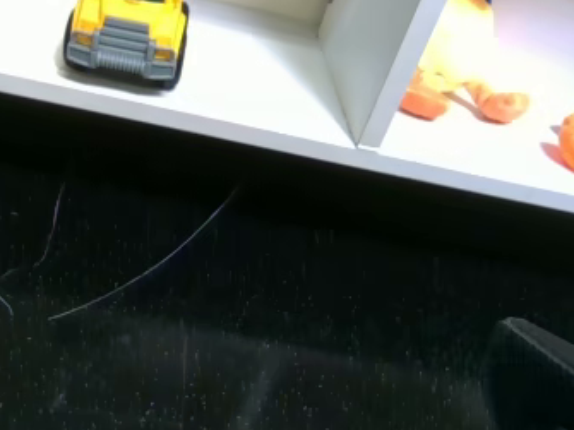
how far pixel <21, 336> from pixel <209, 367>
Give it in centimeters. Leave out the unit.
9.3
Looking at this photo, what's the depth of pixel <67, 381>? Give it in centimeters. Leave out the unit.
24.4
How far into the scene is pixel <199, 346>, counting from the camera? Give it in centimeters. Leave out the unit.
28.4
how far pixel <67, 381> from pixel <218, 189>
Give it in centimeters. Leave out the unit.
18.6
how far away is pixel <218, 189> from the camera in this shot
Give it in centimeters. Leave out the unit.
39.6
